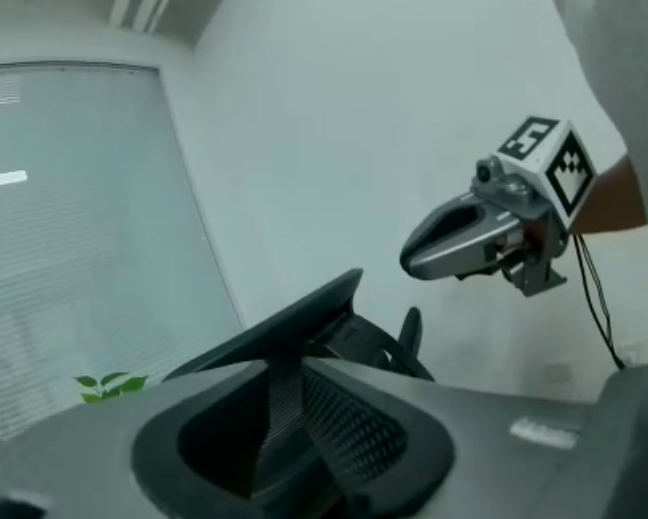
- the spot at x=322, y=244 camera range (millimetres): 806
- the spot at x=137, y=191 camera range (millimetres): 739
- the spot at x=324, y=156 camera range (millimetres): 736
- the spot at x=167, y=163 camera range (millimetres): 837
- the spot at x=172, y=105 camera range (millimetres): 841
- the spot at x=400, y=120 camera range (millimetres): 612
